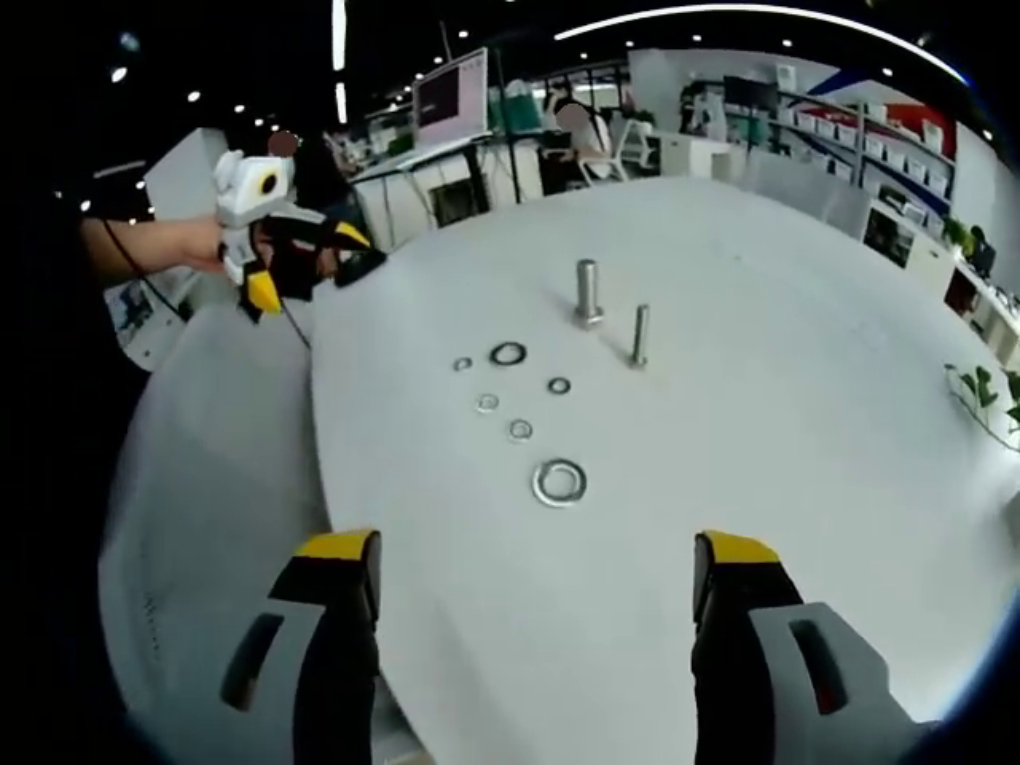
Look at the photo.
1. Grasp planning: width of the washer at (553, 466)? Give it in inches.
approx. 1.4 in
